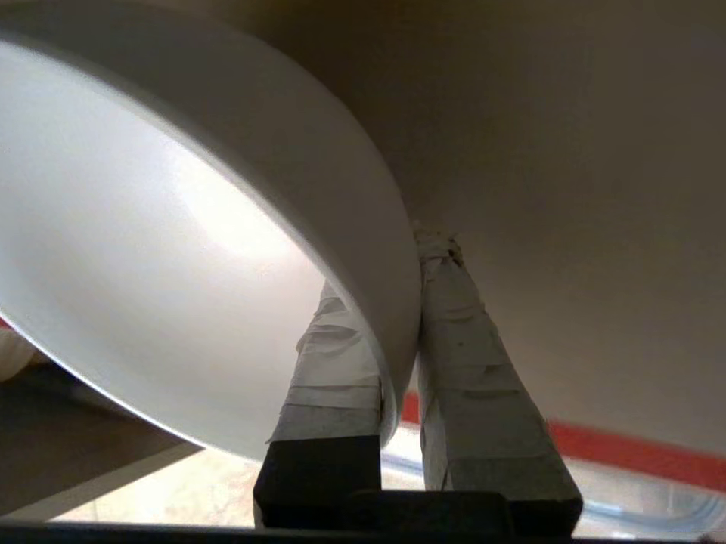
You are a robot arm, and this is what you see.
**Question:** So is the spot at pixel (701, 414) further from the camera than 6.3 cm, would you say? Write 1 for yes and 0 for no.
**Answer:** 1

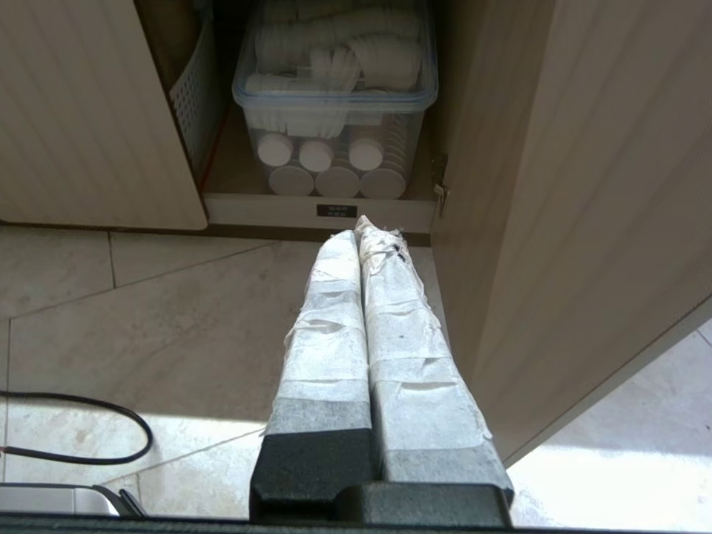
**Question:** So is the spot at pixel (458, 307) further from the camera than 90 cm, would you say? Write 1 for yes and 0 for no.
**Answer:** 0

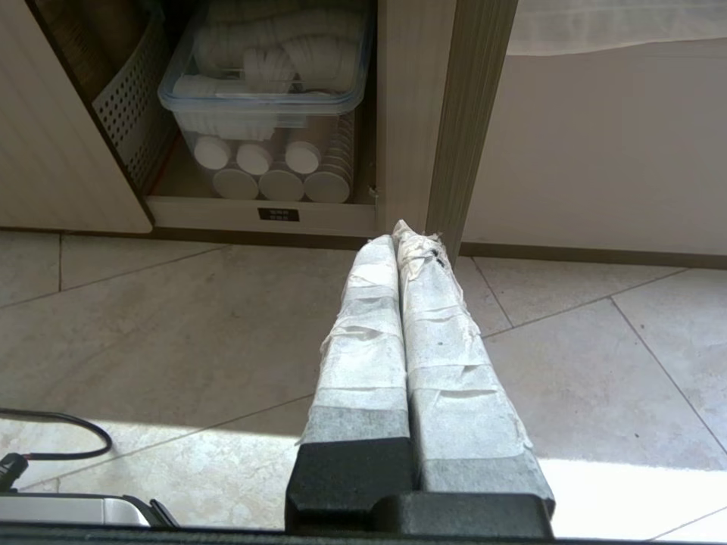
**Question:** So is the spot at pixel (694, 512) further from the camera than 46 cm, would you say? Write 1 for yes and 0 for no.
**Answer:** 1

